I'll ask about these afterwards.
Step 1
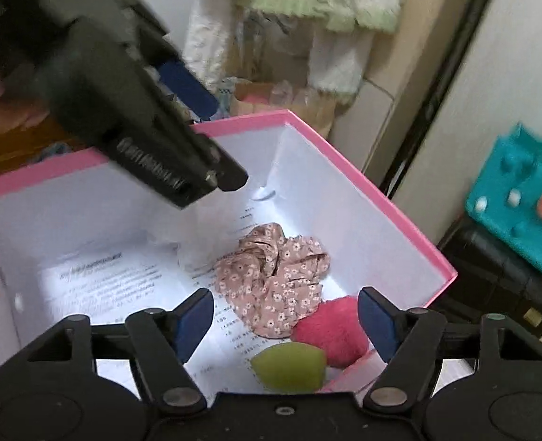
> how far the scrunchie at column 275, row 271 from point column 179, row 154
17.8 cm.
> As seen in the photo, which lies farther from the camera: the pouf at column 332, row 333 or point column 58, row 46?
The pouf at column 332, row 333.
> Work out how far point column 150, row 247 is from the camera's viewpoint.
30.0 cm.
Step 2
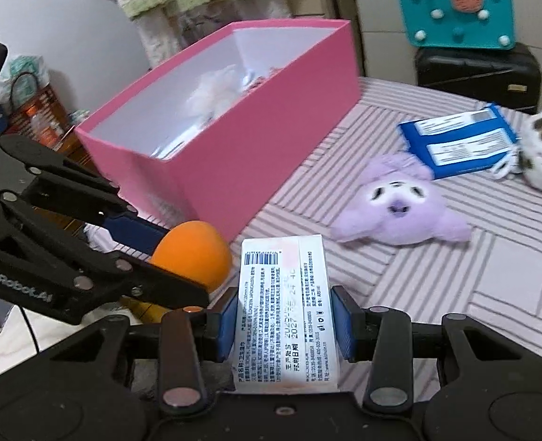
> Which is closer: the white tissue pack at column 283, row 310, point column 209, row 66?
The white tissue pack at column 283, row 310.
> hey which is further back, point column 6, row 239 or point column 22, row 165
Point column 22, row 165.
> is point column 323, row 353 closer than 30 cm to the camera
Yes.
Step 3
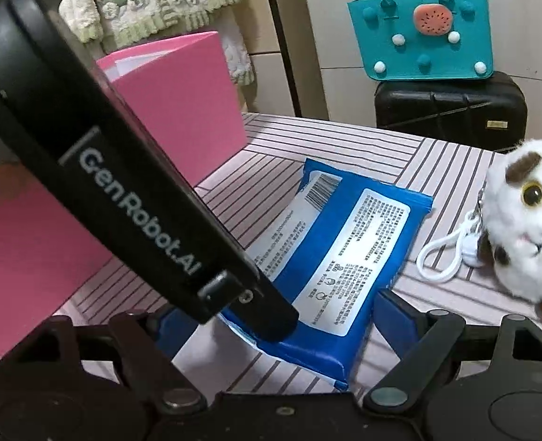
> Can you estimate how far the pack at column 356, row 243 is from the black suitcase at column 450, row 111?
60.3 cm.
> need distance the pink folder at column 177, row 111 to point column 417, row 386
23.7 cm.
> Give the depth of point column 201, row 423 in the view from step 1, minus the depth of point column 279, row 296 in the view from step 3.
-5.6 cm.
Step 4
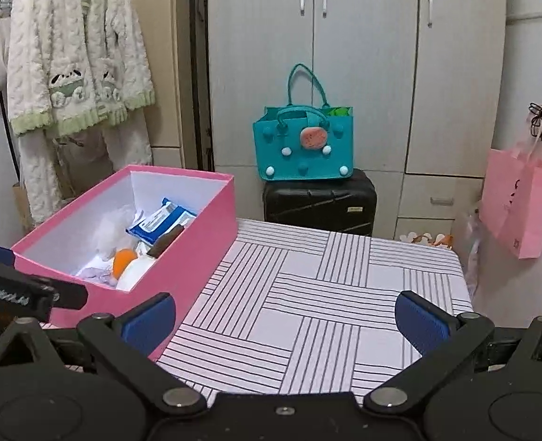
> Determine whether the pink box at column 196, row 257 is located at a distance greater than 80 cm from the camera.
No.
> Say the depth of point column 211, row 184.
52.9 cm.
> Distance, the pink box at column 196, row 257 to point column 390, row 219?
103.2 cm.
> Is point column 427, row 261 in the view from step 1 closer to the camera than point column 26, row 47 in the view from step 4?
Yes.
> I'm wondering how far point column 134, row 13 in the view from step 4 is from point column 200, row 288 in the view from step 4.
104.0 cm.
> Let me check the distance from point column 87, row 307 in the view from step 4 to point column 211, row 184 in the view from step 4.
27.5 cm.
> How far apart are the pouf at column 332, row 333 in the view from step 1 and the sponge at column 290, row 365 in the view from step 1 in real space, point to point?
4.1 cm.
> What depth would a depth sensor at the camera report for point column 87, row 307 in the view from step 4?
31.4 cm.
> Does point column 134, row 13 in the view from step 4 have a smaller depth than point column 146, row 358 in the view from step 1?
No.
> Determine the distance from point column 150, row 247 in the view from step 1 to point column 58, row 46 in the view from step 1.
23.8 cm.
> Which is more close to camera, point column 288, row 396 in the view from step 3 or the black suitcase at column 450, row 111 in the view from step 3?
Point column 288, row 396 in the view from step 3.
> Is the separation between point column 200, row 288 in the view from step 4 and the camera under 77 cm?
Yes.
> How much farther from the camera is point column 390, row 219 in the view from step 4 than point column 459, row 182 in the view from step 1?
46.2 cm.
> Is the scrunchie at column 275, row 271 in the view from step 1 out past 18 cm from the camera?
Yes.
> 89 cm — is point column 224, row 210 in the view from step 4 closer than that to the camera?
Yes.
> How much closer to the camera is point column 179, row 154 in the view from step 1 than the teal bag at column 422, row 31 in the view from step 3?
43.8 cm.
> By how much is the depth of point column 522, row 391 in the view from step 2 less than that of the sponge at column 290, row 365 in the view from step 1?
18.3 cm.
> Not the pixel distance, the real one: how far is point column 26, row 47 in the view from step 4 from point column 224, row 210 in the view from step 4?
76.7 cm.
